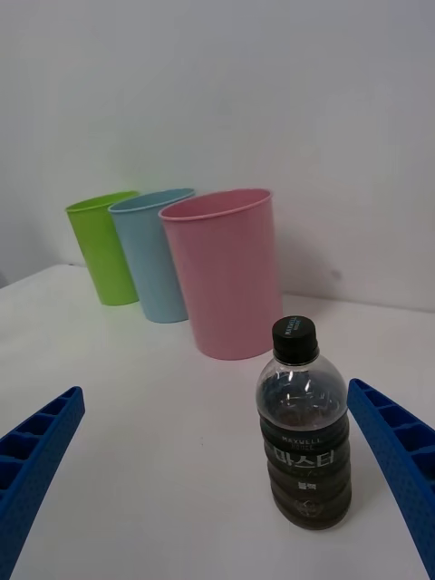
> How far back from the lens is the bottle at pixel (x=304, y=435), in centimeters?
24.5 centimeters
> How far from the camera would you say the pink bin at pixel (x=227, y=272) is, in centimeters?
46.9 centimeters
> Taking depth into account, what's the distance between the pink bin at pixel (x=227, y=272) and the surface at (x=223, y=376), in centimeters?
14.7 centimeters
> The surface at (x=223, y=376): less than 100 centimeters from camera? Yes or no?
yes
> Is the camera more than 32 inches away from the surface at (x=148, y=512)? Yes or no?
no
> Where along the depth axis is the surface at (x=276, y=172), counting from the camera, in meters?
0.600 meters
